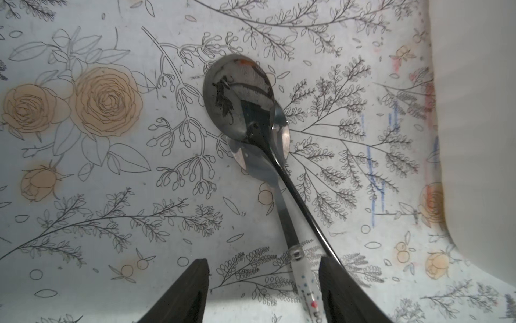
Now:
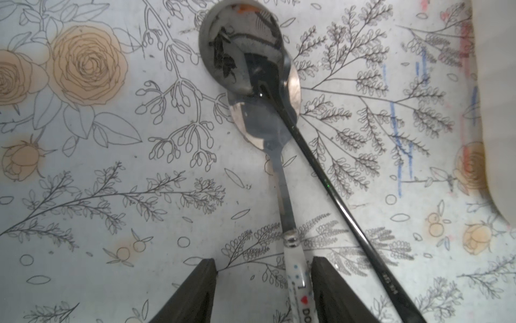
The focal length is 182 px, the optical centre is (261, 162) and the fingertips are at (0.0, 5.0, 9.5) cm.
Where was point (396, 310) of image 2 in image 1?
out of view
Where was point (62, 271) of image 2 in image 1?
[69, 285]
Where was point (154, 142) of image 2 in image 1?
[162, 172]
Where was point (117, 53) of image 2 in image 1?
[134, 92]
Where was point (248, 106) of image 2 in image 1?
[246, 146]
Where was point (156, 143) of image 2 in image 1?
[163, 172]
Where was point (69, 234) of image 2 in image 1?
[78, 252]
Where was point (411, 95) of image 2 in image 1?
[384, 141]
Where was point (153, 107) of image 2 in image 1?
[163, 141]
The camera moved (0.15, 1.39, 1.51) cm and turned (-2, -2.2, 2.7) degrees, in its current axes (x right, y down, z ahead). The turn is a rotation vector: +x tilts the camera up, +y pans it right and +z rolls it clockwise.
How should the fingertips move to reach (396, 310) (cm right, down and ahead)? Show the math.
Match in image 1: out of view, so can't triangulate
Depth ≈ 10.4 cm
Right of the camera ≈ 7.7 cm
Down from the camera ≈ 7.9 cm
From the fingertips = (right, down, depth) − fingertips = (7.7, 7.9, 10.4) − (0.0, 5.0, 9.5) = (7.7, 2.9, 0.9) cm
Would the fingertips close on that exact spot? no
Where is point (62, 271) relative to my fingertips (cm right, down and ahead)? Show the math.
Match in image 1: (69, 285)
Lens distortion: small
With the camera's turn undone = (69, 285) rotated by (2, 2.2, -2.7) degrees = (93, 280)
Shift in x = 93 − 62 = 31 px
Pixels from centre = 93 − 261 = -168 px
Depth = (focal length × move right − pixels from centre × move ahead) ÷ shift = (182 × 0.15 − (-168) × 1.51) ÷ 31 = (27.3 − (-253.68)) ÷ 31 = 280.98 ÷ 31 = 9.1 cm
Right of the camera ≈ -9.9 cm
Down from the camera ≈ 5.1 cm
From the fingertips = (right, down, depth) − fingertips = (-9.9, 5.1, 9.1) − (0.0, 5.0, 9.5) = (-9.9, 0.1, -0.4) cm
Would the fingertips close on that exact spot? no
